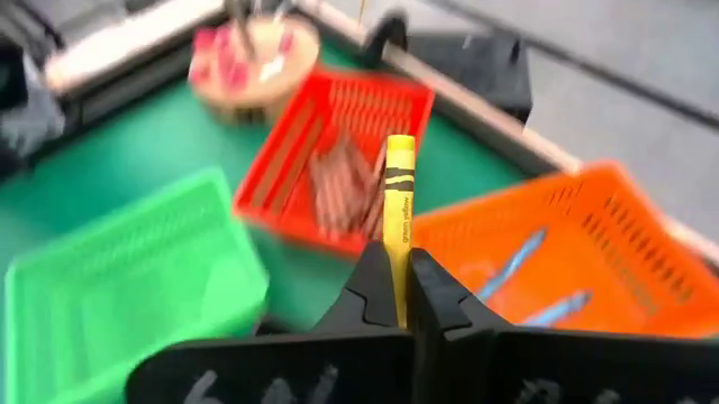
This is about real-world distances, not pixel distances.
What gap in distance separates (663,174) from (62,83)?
1627mm

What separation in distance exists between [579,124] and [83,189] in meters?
1.567

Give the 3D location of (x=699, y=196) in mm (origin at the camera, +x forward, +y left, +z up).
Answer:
(1198, -1113, 18)

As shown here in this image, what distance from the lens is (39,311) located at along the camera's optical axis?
9.83 inches

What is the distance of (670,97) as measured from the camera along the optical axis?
144.4cm

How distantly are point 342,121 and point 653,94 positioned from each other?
1664mm

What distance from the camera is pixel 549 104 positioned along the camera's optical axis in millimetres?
1484

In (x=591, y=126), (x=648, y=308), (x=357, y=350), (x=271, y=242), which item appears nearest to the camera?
(x=357, y=350)

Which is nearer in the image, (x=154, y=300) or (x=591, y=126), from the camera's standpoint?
(x=154, y=300)

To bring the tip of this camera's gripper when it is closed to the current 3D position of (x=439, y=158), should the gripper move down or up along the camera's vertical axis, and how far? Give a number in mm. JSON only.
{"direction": "up", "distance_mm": 58}

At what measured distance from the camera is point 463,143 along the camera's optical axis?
34.0cm

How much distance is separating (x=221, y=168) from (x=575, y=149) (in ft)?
4.511

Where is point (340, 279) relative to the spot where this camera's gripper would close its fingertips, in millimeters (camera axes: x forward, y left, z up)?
(171, 27, -41)

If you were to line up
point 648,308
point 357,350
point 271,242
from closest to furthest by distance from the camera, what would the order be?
point 357,350 → point 648,308 → point 271,242

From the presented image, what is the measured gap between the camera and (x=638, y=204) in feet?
0.766

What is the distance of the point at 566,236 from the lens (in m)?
0.277

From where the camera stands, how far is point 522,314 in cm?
25.1

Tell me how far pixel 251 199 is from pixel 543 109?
1.504 meters

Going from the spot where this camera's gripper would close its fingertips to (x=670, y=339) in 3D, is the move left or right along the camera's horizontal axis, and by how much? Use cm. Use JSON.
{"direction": "right", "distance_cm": 2.1}

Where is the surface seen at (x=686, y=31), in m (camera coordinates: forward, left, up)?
(1.633, -1.458, 0.769)

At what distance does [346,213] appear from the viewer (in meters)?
0.298

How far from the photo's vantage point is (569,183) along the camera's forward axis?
25.4cm

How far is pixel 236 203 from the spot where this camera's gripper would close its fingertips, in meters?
0.177

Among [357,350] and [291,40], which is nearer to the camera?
[357,350]

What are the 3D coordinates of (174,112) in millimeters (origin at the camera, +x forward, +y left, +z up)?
(390, 202, 96)

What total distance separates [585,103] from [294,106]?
1.545 m

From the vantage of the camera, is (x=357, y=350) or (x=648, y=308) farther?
(x=648, y=308)
